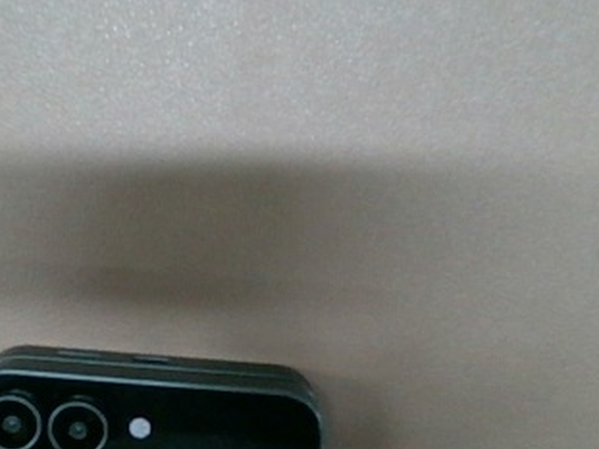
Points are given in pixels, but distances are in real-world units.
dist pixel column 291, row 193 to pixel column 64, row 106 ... 5 cm
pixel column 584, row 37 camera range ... 15 cm
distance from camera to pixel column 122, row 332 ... 15 cm
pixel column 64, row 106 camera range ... 14 cm
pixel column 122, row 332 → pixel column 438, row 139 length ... 8 cm
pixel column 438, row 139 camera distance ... 15 cm
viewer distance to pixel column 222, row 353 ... 16 cm
